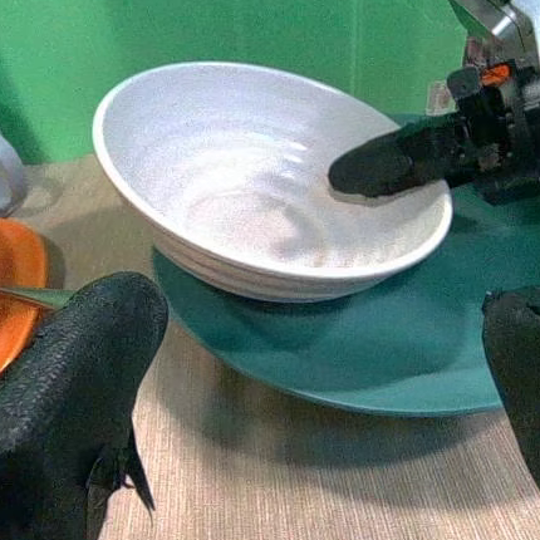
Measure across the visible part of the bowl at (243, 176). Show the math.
Real size ≈ 13.9 cm
Edge pixels: (93, 126), (439, 242)
Size in pixels = √((439 - 93)² + (242 - 126)²) = 365 px
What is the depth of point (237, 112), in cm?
26.9
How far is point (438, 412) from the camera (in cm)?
17.5
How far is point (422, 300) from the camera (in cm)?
24.2
